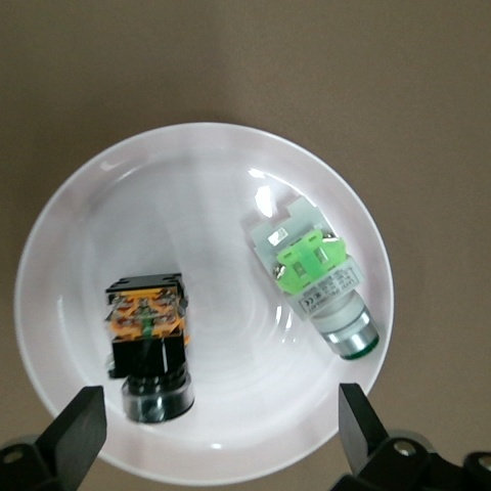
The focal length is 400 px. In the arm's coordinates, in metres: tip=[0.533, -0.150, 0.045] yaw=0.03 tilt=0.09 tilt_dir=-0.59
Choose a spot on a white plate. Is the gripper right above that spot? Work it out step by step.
White plate: pixel (171, 199)
Spot straight below the gripper: (219, 342)
Offset right in the picture ~ -0.023 m
Offset up in the picture ~ 0.077 m
Picture right, in the arm's axes = (cos(yaw), sin(yaw)) = (cos(0.03), sin(0.03)) = (1.000, 0.030)
Picture up, in the arm's axes = (-sin(yaw), cos(yaw)) = (-0.030, 1.000)
Move = offset right * picture right + offset up * picture up = -0.023 * (1.000, 0.030) + 0.077 * (-0.030, 1.000) = (-0.025, 0.076) m
Goal = tip + move = (0.533, -0.150) + (-0.025, 0.076) = (0.508, -0.074) m
Distance to move = sqrt((-0.025)**2 + 0.076**2) = 0.080 m
Lined up (within 0.02 m)? 0.080 >= 0.02, so no
